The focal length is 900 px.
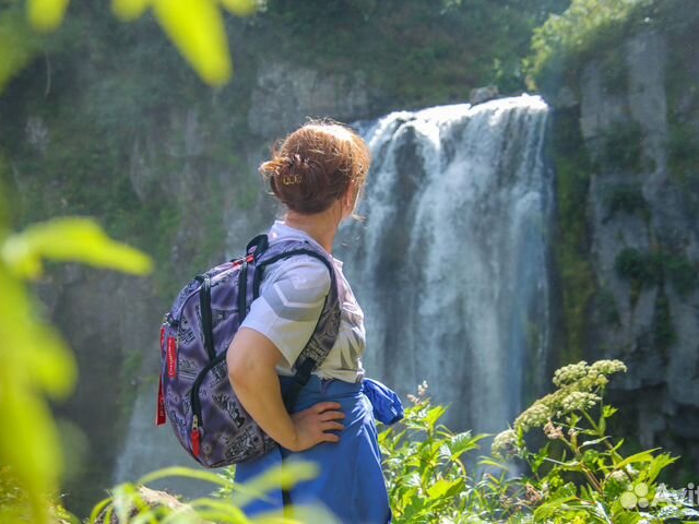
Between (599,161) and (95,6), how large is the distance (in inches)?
440

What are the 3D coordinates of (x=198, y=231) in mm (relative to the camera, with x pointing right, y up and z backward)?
(-2622, 521, -15645)

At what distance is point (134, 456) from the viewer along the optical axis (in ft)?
51.2

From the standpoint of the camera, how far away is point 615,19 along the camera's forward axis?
1098 cm

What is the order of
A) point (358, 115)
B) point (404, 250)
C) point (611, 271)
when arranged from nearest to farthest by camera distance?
point (611, 271)
point (404, 250)
point (358, 115)

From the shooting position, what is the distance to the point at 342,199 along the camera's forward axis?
2162mm

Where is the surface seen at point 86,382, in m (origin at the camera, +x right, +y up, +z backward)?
(-4.81, -2.21, -16.53)

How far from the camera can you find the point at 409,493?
2.57 m

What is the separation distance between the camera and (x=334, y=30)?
1659cm

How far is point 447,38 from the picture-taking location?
59.5ft

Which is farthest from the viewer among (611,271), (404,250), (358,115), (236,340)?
(358,115)

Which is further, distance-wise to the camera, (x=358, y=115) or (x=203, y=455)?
(x=358, y=115)

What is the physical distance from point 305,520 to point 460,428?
36.9 feet

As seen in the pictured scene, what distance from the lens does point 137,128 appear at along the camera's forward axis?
54.5 feet

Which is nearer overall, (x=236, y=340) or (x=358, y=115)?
(x=236, y=340)

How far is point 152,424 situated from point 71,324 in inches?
97.4

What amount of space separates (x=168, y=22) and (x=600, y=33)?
11.5 meters

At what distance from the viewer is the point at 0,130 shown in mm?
17093

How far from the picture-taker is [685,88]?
1004 cm

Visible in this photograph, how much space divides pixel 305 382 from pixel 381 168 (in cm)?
1100

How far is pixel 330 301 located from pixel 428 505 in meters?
0.75

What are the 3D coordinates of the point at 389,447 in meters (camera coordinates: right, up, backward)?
(0.13, -0.62, -3.02)

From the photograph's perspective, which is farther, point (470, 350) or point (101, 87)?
point (101, 87)
